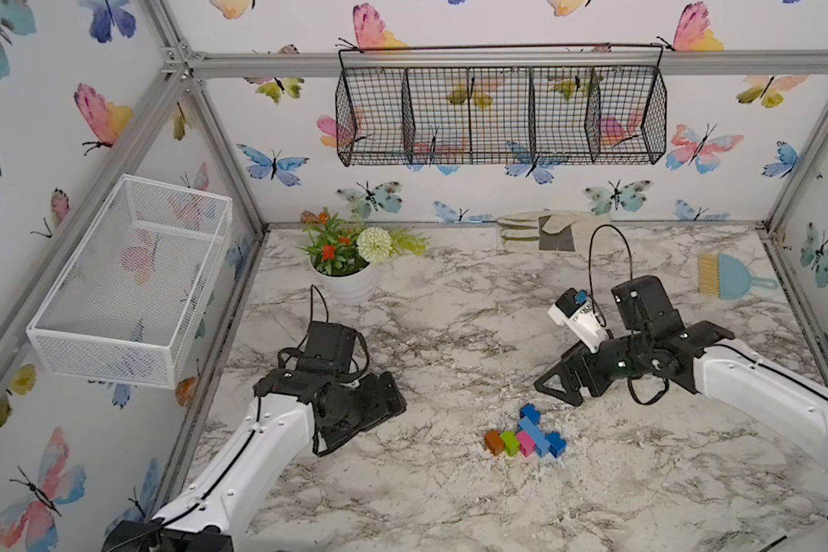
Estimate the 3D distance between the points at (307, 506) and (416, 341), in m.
0.338
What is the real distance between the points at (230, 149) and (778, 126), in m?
1.092
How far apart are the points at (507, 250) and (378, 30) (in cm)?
50.3
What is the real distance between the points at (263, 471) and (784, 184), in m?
1.148
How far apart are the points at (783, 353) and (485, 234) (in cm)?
64.7
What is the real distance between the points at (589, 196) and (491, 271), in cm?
28.4
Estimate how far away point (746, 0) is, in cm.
89.0
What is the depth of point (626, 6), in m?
0.904
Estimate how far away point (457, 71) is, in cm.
94.7
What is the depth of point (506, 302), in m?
1.104
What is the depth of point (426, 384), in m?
0.983
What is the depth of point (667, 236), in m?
1.218
